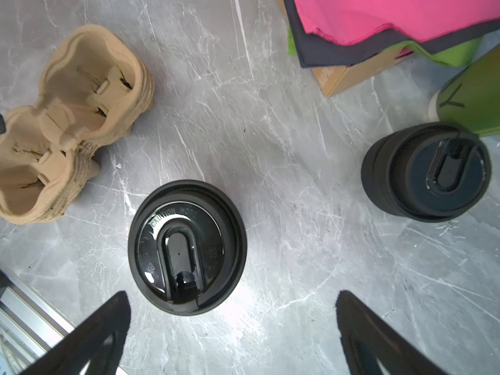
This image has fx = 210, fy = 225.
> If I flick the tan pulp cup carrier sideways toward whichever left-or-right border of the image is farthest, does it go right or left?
right
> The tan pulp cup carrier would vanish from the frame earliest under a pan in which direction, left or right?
right
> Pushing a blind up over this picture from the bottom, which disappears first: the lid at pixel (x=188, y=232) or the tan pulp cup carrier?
the lid
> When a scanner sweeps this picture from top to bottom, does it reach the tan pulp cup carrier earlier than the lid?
yes
